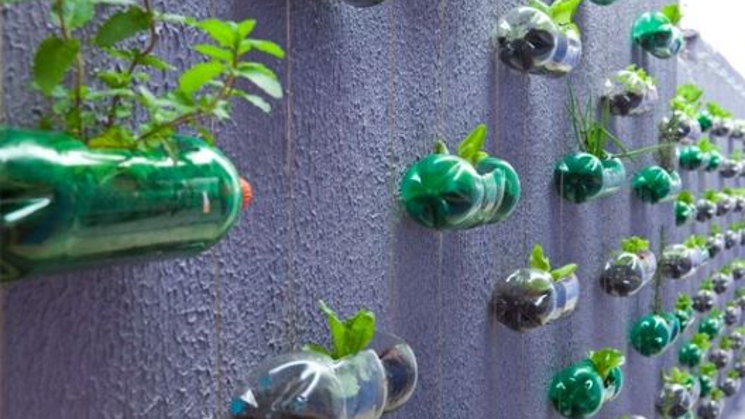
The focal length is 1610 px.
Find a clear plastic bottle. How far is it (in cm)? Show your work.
Location: (541, 37)
Edge pixels: (497, 48), (577, 28)
Apparent span = sqrt((577 - 497)^2 + (48 - 28)^2) = 82 px
Actual span: about 14.9 cm
Distance from the camera = focal length * actual span / apparent span = 1610 * 14.9 / 82 = 292.5 cm
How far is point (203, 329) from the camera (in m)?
1.994
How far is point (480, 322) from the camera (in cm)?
289.8
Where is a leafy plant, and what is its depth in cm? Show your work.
Location: (597, 130)
Edge pixels: (567, 106), (632, 157)
Apparent span = sqrt((632 - 567)^2 + (157 - 106)^2) = 83 px
Actual span: about 18.1 cm
Distance from the camera = focal length * actual span / apparent span = 1610 * 18.1 / 83 = 351.1 cm
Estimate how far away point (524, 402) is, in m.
3.209
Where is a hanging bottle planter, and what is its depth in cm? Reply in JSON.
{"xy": [325, 391], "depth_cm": 201.7}
